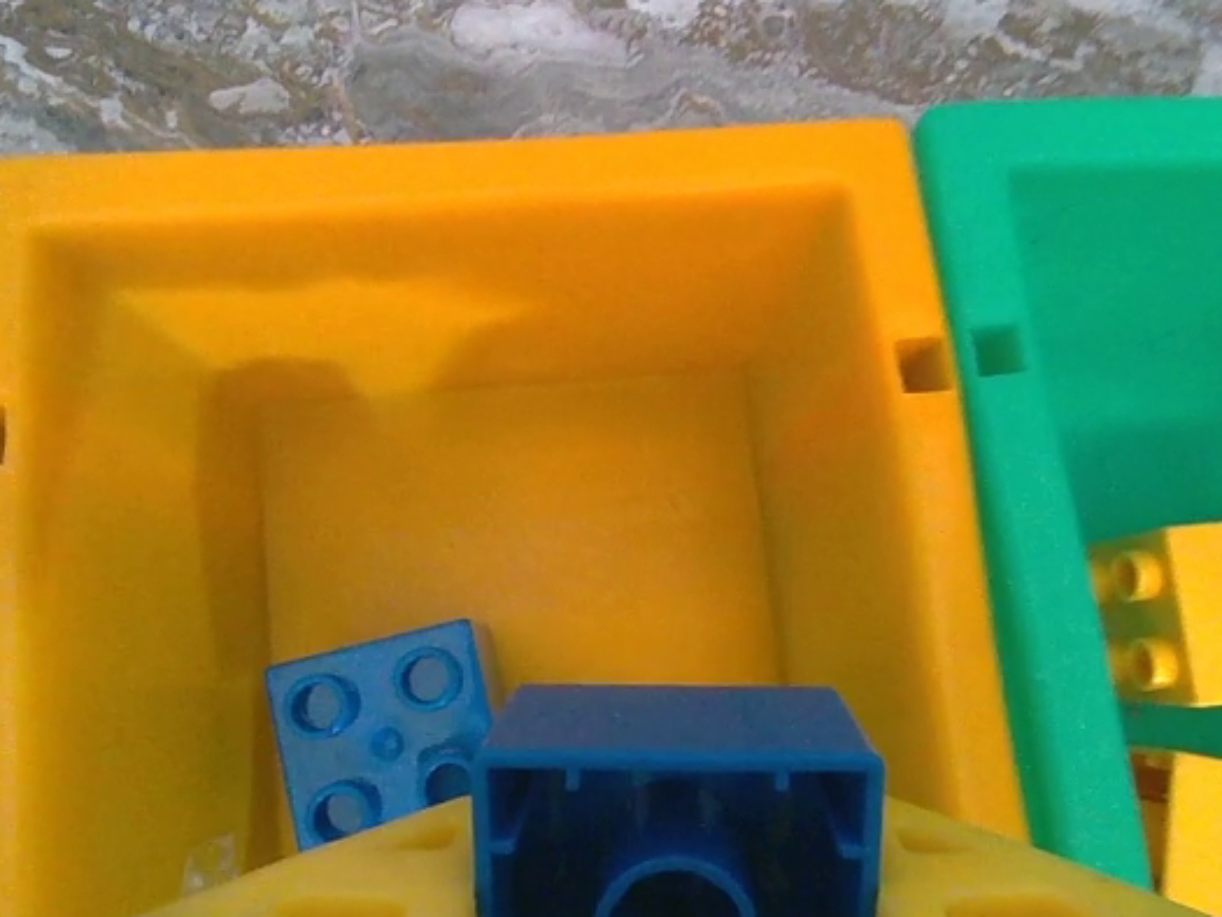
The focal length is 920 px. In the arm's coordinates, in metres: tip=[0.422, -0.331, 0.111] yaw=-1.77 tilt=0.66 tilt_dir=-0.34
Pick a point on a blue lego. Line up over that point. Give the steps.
Blue lego: pixel (678, 841)
Going straight down, the gripper lands at: (673, 850)
Gap right in the picture ≈ -0.002 m
Gap up in the picture ≈ 0.005 m
Picture right, in the arm's axes = (cos(yaw), sin(yaw)) = (cos(-1.77), sin(-1.77)) = (-0.198, -0.980)
Picture up, in the arm's axes = (-sin(yaw), cos(yaw)) = (0.980, -0.198)
Move = gap right * picture right + gap up * picture up = -0.002 * (-0.198, -0.980) + 0.005 * (0.980, -0.198) = (0.005, 0.001) m
New position = tip + move = (0.422, -0.331) + (0.005, 0.001) = (0.427, -0.330) m
Distance to move = sqrt(0.005^2 + 0.001^2) = 0.005 m
Lined up before moving (within 0.02 m)? 0.005 < 0.02, so yes
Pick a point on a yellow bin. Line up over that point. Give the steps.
Yellow bin: pixel (611, 399)
Going straight down, the gripper lands at: (673, 850)
Gap right in the picture ≈ -0.004 m
Gap up in the picture ≈ 0.076 m
Picture right, in the arm's axes = (cos(yaw), sin(yaw)) = (cos(-1.77), sin(-1.77)) = (-0.198, -0.980)
Picture up, in the arm's axes = (-sin(yaw), cos(yaw)) = (0.980, -0.198)
Move = gap right * picture right + gap up * picture up = -0.004 * (-0.198, -0.980) + 0.076 * (0.980, -0.198) = (0.075, -0.011) m
New position = tip + move = (0.422, -0.331) + (0.075, -0.011) = (0.497, -0.342) m
Distance to move = sqrt(0.075^2 + (-0.011)^2) = 0.076 m
Lined up before moving (within 0.02 m)? 0.076 >= 0.02, so no
